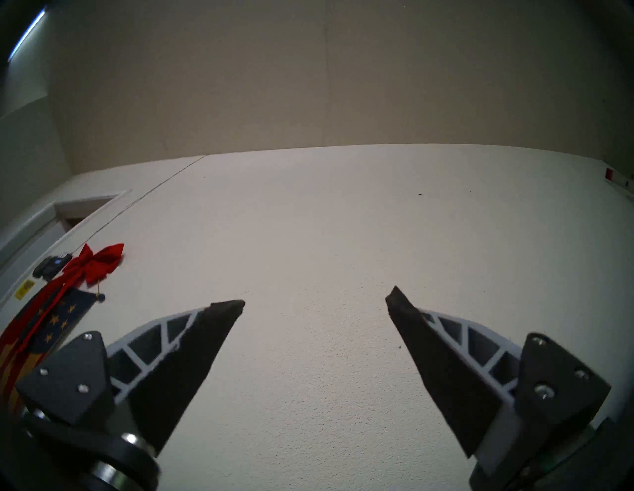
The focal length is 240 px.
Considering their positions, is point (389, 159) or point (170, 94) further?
point (170, 94)

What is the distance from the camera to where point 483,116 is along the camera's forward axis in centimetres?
133.7

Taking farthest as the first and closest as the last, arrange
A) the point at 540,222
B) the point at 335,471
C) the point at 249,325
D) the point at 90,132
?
the point at 90,132 > the point at 540,222 > the point at 249,325 > the point at 335,471

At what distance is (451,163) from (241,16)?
4.948 feet

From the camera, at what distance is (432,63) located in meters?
1.236

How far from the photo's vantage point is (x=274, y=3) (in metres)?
1.170

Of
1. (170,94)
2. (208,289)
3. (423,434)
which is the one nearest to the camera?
(423,434)

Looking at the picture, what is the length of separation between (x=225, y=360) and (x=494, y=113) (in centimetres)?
187.6

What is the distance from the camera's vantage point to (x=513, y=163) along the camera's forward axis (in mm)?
1178

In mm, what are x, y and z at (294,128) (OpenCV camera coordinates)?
(-132, -758, 1587)

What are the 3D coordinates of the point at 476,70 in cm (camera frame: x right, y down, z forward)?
(96.9, -101.3, 120.1)

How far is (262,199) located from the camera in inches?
40.44

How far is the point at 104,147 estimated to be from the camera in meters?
1.848

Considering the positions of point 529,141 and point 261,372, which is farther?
point 529,141

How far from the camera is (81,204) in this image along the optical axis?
1370 millimetres

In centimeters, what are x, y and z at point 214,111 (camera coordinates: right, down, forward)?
(-70.0, -90.8, 159.8)

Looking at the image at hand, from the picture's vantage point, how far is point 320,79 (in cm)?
139.4

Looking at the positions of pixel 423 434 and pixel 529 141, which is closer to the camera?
pixel 423 434

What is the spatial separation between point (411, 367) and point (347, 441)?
0.167 m

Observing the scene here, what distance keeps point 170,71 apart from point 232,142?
2.188ft

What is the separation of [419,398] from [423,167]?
3.626 feet

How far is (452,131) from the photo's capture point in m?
1.414

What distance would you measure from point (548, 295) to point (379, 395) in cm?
48.0
